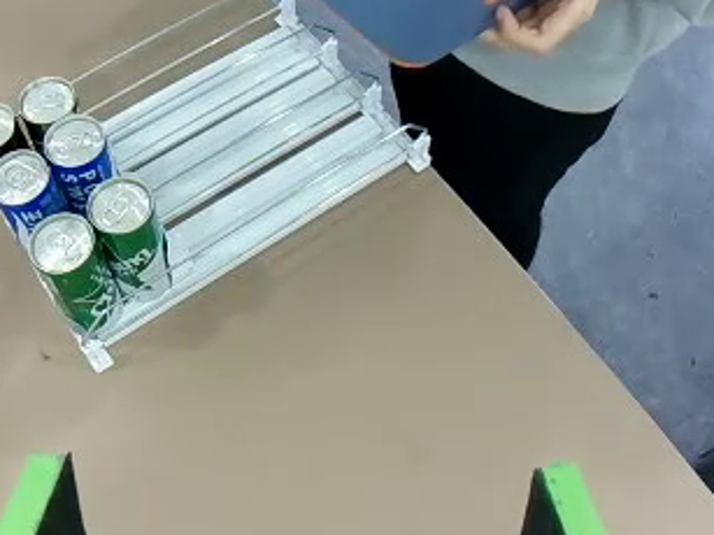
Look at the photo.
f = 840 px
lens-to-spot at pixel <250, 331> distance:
74 centimetres
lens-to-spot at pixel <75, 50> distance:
86 centimetres
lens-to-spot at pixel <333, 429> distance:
70 centimetres
